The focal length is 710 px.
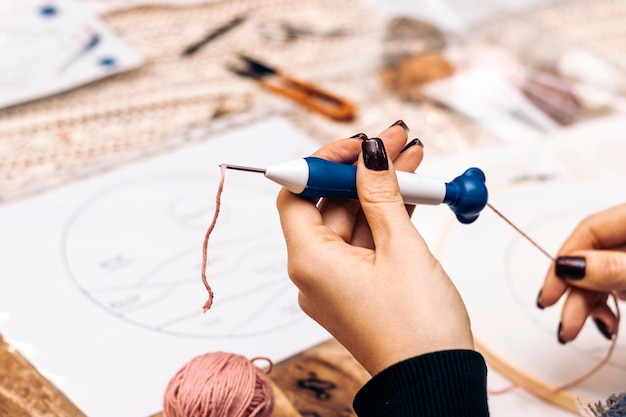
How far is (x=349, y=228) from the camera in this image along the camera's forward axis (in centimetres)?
52

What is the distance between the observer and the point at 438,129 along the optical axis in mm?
894

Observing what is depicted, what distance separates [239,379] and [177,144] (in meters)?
0.37

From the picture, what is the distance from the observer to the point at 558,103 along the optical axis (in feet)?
3.09

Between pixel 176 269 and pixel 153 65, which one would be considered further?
pixel 153 65

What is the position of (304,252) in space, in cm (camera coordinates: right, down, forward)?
(-1, 3, 45)

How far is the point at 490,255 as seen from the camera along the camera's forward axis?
708mm

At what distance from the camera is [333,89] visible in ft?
3.09

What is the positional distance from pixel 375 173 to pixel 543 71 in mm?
600

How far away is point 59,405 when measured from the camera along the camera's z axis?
1.78 feet

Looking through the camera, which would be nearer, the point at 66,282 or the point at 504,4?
the point at 66,282

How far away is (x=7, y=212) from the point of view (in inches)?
27.6

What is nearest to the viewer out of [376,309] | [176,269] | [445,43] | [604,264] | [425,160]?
[376,309]

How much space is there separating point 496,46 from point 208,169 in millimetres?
478

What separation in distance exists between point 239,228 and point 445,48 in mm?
451

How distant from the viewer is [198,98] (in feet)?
2.93

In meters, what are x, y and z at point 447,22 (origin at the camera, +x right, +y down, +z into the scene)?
(0.20, -0.28, 1.06)

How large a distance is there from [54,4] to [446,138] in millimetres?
573

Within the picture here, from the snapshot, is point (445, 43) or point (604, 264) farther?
point (445, 43)

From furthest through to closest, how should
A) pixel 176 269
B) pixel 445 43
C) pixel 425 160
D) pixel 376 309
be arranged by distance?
pixel 445 43
pixel 425 160
pixel 176 269
pixel 376 309

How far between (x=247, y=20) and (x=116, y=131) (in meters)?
0.31

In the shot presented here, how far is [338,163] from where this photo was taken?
0.50m

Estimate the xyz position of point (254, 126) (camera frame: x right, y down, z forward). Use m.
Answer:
(-0.07, -0.10, 0.86)
